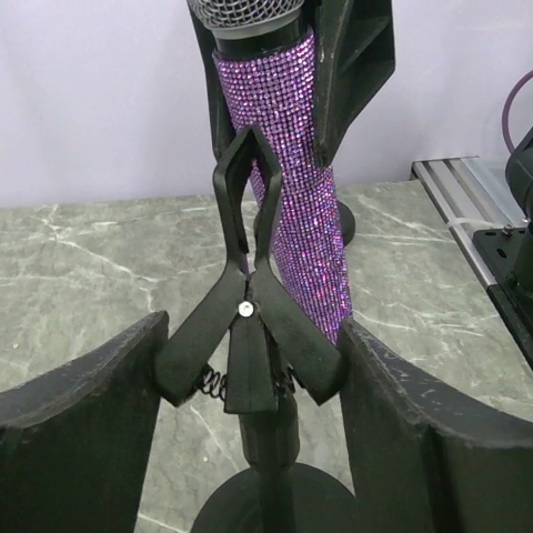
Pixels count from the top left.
Sideways, where's the black round-base stand at column 325, row 505 compared to the fingertips, in centimeters?
Right by 3.9 cm.
